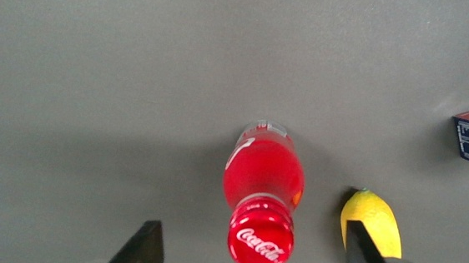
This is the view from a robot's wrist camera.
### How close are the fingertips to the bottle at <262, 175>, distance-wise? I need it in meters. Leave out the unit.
0.03

